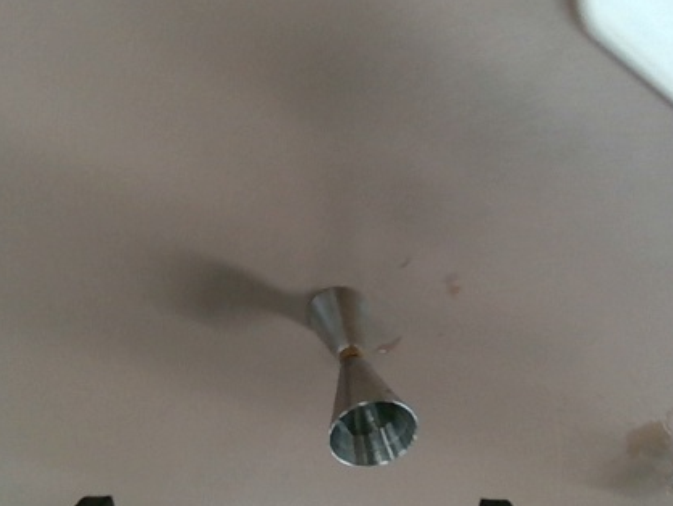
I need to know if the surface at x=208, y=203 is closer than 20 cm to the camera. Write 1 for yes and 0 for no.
0
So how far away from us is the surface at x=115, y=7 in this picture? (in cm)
approx. 30.2 cm
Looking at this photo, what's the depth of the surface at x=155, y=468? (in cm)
approx. 45.1 cm
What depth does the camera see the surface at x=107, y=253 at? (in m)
approx. 0.361 m
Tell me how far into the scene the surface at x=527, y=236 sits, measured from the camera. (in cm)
approx. 41.9 cm
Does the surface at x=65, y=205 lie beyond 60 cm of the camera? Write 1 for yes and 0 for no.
0
